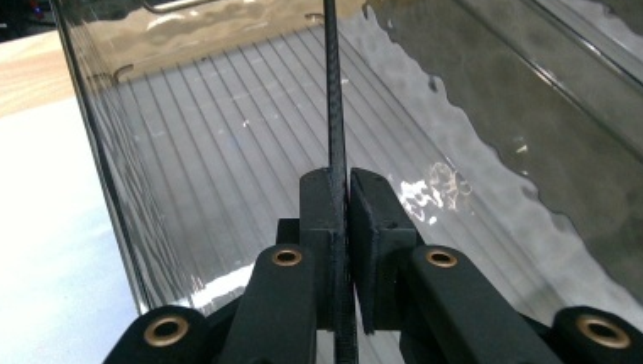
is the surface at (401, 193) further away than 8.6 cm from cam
yes
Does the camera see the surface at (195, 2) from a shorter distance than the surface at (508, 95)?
no
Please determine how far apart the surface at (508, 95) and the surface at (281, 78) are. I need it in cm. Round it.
Just about 13 cm.
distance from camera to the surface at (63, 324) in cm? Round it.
Around 15 cm.
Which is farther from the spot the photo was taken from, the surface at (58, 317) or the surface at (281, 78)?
Looks like the surface at (281, 78).
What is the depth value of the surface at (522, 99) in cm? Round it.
Its depth is about 15 cm.
